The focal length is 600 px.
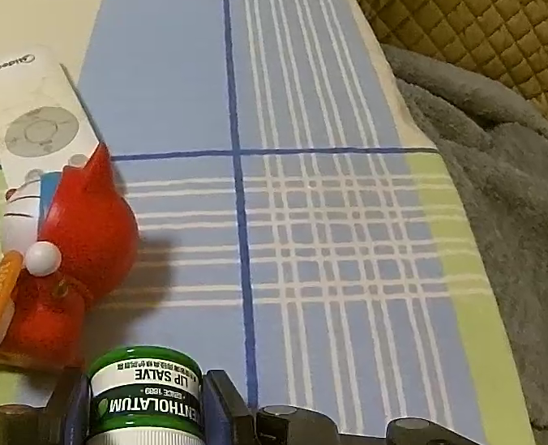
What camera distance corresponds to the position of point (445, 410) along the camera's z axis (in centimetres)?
18.1

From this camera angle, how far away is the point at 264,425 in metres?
0.102

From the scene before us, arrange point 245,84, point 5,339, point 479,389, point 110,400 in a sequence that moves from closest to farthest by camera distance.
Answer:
point 110,400 < point 5,339 < point 479,389 < point 245,84

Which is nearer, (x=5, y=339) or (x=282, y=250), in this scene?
(x=5, y=339)

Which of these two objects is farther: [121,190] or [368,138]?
[368,138]

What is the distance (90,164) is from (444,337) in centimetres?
13.0

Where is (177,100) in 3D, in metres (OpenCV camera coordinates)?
(-0.044, -0.057, 0.276)

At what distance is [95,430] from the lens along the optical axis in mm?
117

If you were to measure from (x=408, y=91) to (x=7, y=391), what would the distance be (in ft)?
1.726

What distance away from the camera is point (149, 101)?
27.4 centimetres

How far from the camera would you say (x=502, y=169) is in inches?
22.70

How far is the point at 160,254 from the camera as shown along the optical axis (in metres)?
0.216

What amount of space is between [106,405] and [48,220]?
2.75 inches

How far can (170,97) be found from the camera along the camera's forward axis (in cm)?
27.7

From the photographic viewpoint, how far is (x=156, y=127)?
0.862 ft

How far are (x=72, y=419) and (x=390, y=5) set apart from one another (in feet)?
1.977

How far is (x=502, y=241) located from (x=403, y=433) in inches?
20.24

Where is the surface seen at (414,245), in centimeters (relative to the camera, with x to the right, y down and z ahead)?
(5.4, 0.8, 22.6)

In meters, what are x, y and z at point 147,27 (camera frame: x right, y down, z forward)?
(-0.067, -0.109, 0.319)

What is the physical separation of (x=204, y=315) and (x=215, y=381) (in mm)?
74

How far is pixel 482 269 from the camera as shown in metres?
0.220

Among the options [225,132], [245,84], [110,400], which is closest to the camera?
[110,400]

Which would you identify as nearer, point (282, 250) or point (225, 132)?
point (282, 250)
